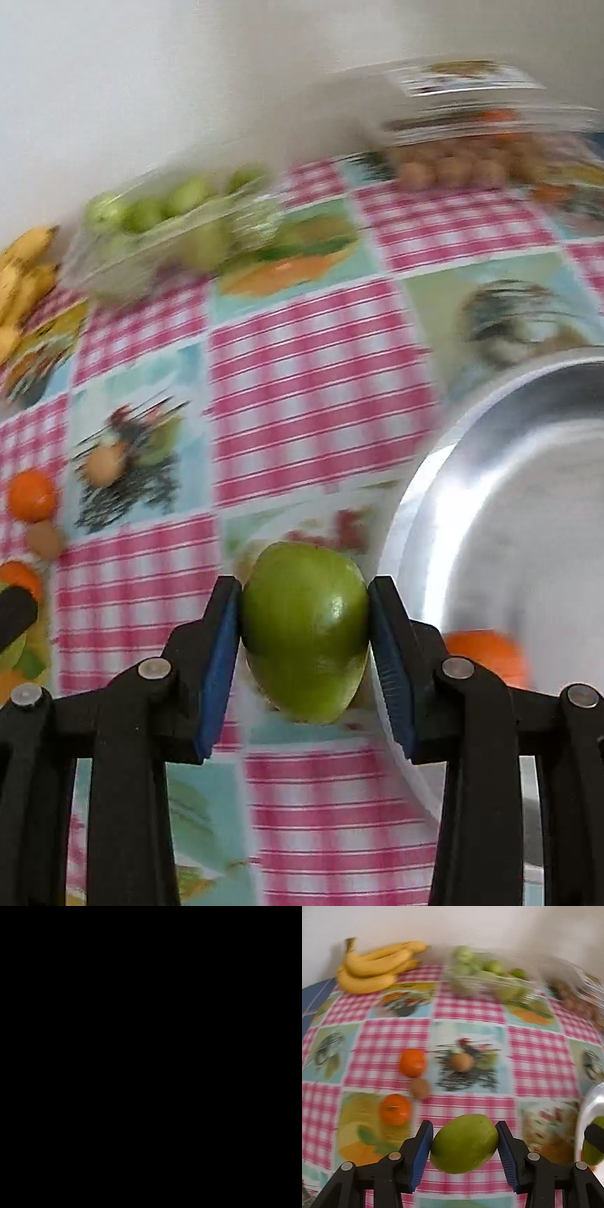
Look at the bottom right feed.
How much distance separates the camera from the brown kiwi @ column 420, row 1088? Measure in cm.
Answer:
19.0 cm.
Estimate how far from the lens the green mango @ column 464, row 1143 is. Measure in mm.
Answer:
96 mm.
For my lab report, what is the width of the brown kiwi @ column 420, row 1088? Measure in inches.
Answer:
1.0 in.
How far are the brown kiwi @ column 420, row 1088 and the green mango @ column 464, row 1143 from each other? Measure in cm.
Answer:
11.0 cm.
